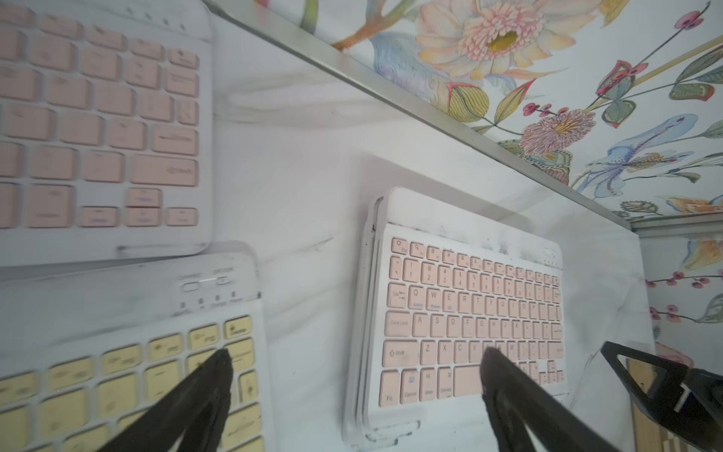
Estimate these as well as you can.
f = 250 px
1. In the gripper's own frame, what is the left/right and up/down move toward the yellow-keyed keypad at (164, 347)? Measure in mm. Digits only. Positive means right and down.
(-98, 23)
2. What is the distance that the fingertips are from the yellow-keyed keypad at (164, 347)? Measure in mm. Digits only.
103
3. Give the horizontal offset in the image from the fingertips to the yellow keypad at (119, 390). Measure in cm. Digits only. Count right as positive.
-11.1
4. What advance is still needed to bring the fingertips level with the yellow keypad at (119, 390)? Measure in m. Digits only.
0.009
